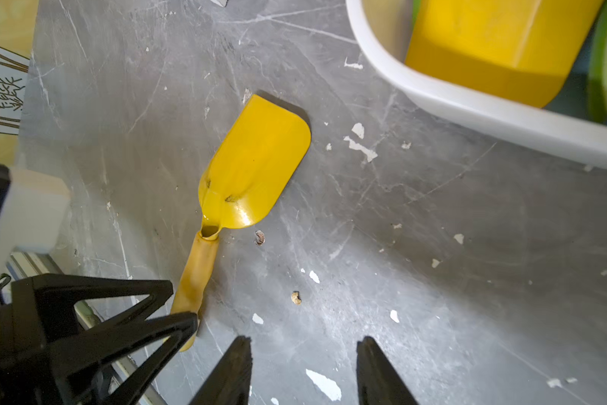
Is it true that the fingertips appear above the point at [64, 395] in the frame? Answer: Yes.
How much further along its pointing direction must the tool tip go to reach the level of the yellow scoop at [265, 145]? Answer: I'd say 10.7 centimeters.
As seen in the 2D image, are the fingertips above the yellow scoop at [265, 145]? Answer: No.
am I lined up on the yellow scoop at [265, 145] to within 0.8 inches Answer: no
